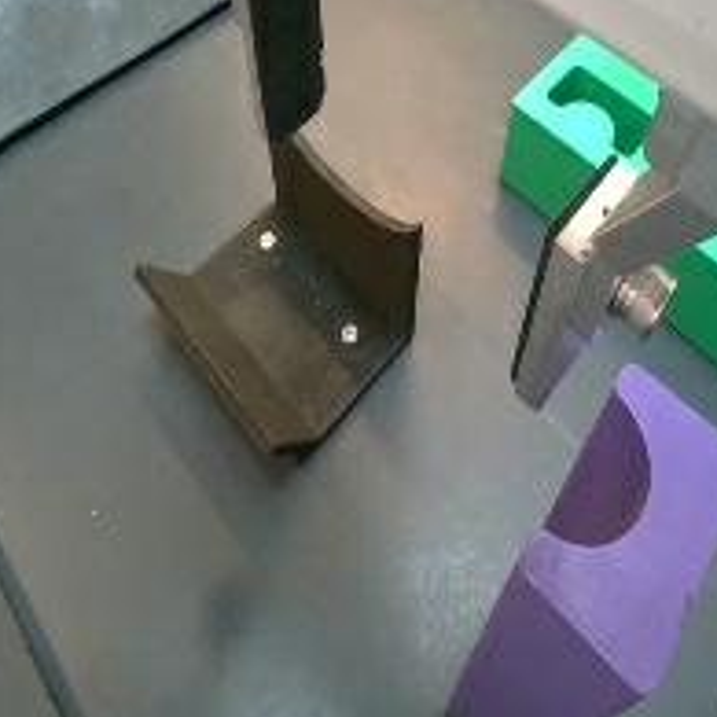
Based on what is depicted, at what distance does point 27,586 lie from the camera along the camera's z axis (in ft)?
0.937

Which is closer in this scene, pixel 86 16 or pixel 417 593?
pixel 417 593

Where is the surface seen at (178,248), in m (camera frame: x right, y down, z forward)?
(-0.117, -0.054, 0.373)

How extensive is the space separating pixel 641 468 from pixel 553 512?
0.211 ft

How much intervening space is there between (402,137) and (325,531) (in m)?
0.227

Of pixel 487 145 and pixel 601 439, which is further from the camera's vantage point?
pixel 487 145

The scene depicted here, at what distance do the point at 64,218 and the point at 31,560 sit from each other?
0.177 metres

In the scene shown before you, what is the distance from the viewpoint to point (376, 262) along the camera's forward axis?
0.319 metres

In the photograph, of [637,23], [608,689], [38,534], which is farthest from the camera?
[38,534]

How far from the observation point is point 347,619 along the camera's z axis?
0.276 meters

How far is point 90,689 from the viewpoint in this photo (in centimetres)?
26.6

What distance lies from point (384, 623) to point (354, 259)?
151 mm

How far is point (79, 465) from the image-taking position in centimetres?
31.2

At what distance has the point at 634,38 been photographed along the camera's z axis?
2.72 inches

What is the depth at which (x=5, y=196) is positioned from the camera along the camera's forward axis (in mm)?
395

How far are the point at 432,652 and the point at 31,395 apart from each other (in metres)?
0.245

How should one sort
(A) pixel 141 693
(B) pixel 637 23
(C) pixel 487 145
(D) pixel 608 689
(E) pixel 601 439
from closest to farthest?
(B) pixel 637 23
(D) pixel 608 689
(E) pixel 601 439
(A) pixel 141 693
(C) pixel 487 145

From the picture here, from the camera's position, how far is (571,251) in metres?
0.109

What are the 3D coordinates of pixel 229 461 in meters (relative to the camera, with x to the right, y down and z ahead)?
(-0.069, 0.041, 0.311)

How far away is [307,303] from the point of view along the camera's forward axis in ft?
1.131

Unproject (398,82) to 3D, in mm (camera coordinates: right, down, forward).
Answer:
(32, -161, 439)

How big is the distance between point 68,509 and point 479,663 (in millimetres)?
221
